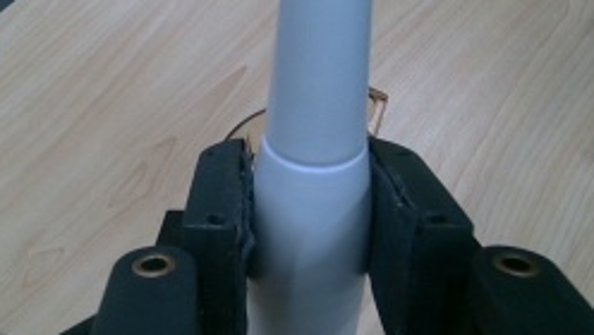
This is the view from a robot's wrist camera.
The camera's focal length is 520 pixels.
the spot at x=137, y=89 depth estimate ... 35.5 cm
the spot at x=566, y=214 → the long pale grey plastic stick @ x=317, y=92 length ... 28.4 cm
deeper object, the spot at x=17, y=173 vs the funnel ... can't see any funnel
